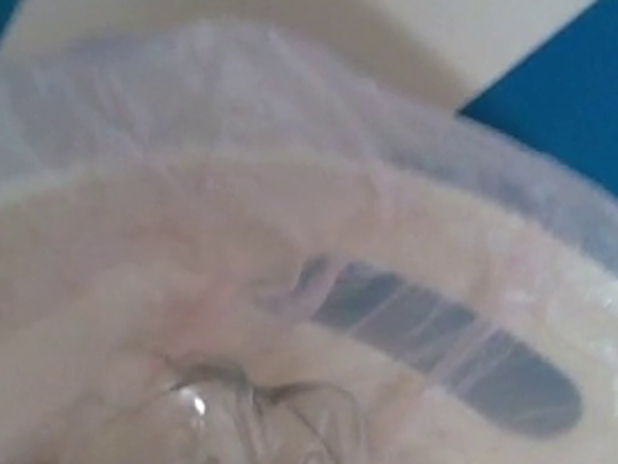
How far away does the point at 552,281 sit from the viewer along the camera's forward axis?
0.18 m

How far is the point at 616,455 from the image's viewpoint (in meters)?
0.21

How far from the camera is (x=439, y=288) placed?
0.18m

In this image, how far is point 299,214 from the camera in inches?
6.25

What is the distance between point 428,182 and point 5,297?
0.250ft

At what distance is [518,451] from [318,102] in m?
0.11

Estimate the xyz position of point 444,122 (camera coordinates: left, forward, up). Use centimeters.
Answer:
(-2.6, 17.3, 2.1)

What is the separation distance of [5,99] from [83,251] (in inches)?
1.05

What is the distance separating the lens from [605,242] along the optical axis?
0.18 m

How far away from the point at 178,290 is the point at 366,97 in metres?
0.05

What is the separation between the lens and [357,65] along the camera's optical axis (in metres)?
0.27

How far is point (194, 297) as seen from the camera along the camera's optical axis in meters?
0.17

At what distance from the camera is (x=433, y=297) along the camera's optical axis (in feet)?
0.61

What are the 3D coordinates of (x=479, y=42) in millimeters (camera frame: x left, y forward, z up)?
(-48, 256, 53)

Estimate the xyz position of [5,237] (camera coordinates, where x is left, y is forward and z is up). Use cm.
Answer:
(4.1, 12.0, -0.1)

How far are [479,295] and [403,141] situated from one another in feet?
0.13

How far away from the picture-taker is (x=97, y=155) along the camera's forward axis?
124mm

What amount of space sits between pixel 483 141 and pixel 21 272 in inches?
3.64
